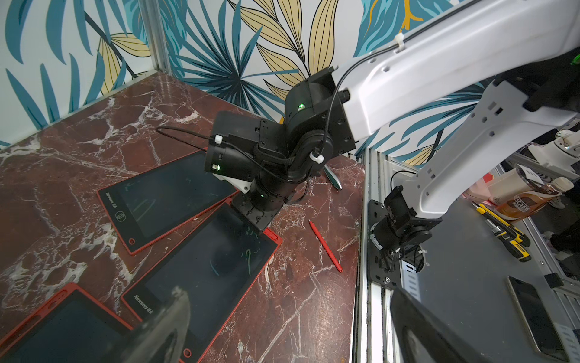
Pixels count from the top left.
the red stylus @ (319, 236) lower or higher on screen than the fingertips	higher
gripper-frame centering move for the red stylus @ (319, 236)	right by 0.065 meters, then down by 0.211 meters
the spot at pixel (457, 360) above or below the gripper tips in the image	below
